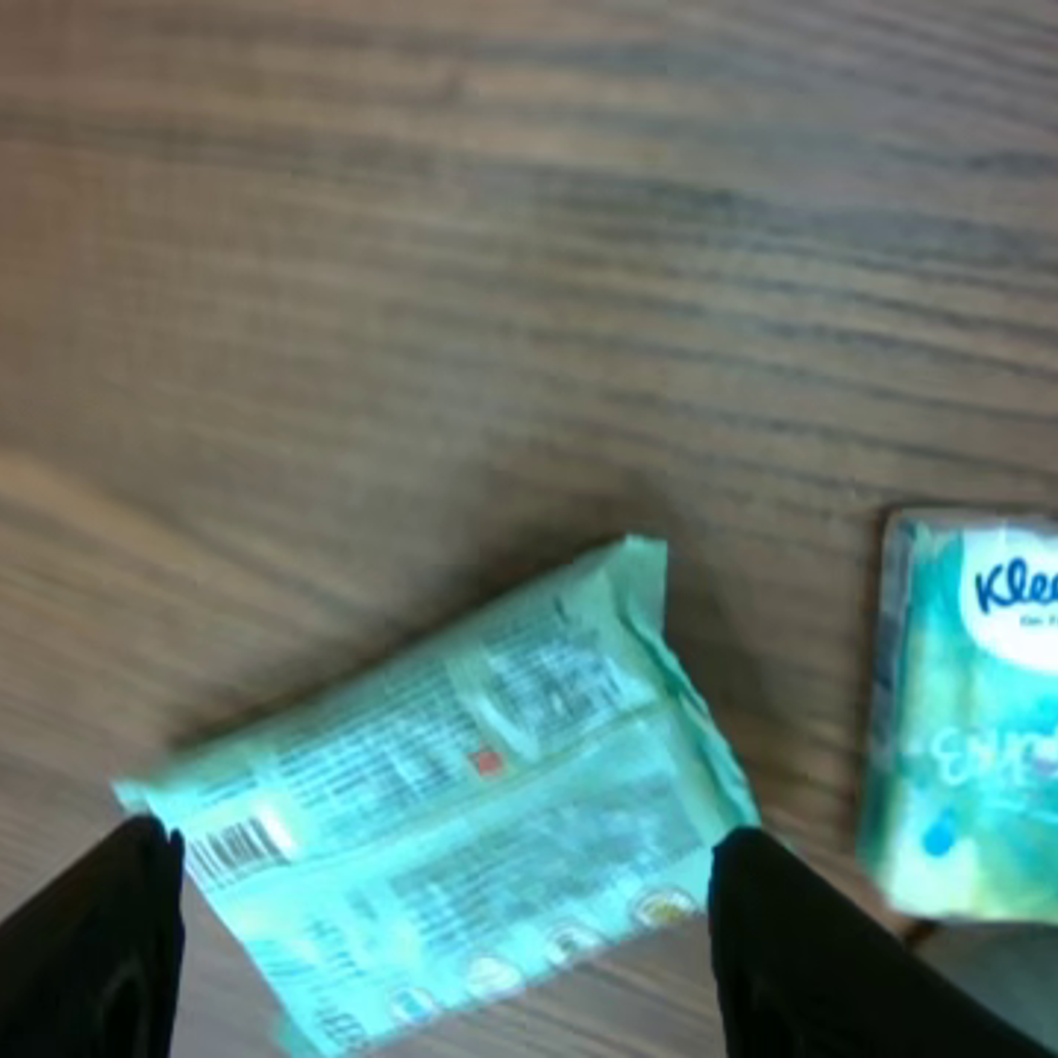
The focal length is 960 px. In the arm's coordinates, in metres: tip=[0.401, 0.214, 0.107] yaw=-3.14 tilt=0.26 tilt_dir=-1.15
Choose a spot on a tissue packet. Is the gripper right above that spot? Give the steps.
Tissue packet: at (1044, 615)
Going straight down, the gripper lands at: (520, 629)
Offset right in the image ≈ 0.092 m
Offset up in the image ≈ 0.006 m
Image right, in the arm's axes = (cos(yaw), sin(yaw)) = (cos(-3.14), sin(-3.14)) = (-1.000, -0.002)
Image up, in the arm's axes = (-sin(yaw), cos(yaw)) = (0.002, -1.000)
Move = offset right · image right + offset up · image up = 0.092 · (-1.000, -0.002) + 0.006 · (0.002, -1.000) = (-0.092, -0.006) m
Goal = tip + move = (0.401, 0.214) + (-0.092, -0.006) = (0.309, 0.208) m
Distance to move = √((-0.092)² + (-0.006)²) = 0.092 m
Lined up (within 0.02 m)? 0.092 ≥ 0.02, so no
